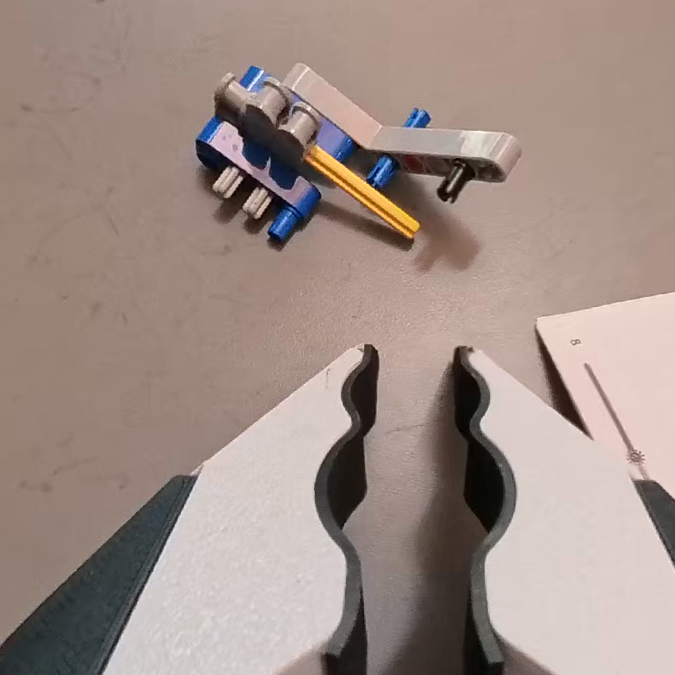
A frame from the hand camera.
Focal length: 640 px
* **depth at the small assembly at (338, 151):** 16.9 centimeters
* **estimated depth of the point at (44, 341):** 16.1 centimeters
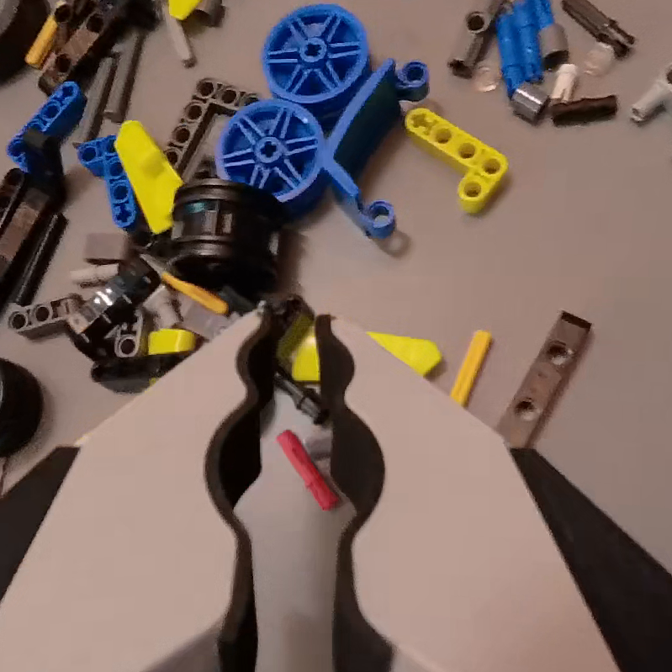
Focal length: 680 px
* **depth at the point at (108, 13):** 21.7 centimeters
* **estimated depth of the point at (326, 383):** 12.6 centimeters
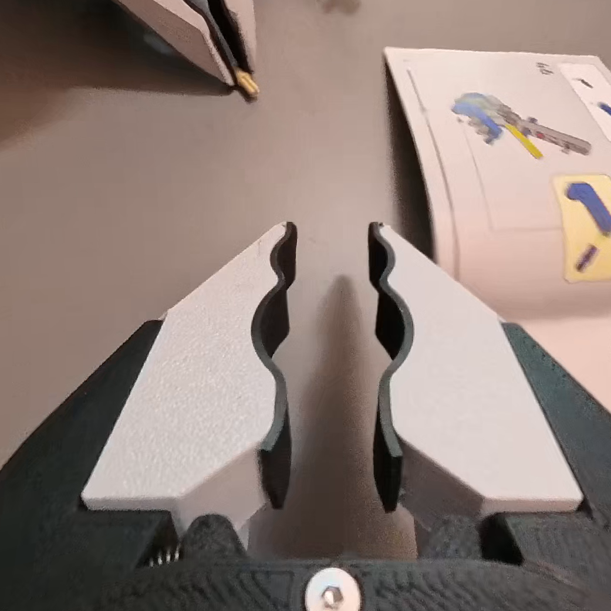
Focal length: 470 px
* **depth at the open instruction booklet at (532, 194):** 16.3 centimeters
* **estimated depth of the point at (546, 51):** 20.6 centimeters
